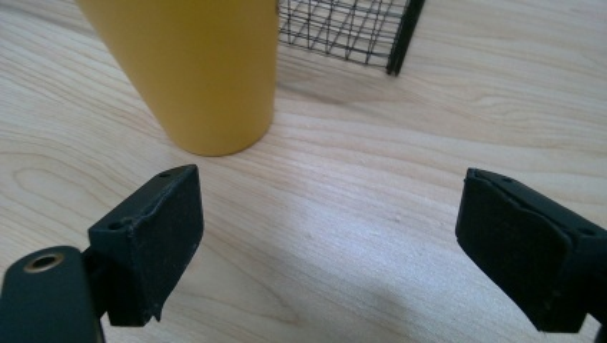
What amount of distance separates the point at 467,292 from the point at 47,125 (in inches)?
8.73

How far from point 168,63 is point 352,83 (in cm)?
11.6

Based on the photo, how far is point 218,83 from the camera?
11.7 cm

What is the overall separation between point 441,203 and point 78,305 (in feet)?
0.458

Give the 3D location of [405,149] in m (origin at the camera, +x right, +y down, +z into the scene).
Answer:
(0.054, -0.011, 0.163)

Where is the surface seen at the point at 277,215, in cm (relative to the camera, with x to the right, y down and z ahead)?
(-1.2, 2.0, 14.1)

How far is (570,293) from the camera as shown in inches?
2.41

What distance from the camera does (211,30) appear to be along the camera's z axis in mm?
98

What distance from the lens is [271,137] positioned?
0.543ft

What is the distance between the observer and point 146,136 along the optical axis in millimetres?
165

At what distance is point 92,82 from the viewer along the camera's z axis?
187 millimetres

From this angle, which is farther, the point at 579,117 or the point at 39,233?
the point at 579,117

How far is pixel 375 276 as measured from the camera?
126 millimetres

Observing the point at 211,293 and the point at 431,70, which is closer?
the point at 211,293

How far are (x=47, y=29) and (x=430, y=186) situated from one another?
0.272m

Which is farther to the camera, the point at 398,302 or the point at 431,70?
the point at 431,70

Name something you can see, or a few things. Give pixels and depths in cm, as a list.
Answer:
- orange cup (193,73): 11.0 cm

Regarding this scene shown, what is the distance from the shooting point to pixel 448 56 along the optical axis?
0.683 feet
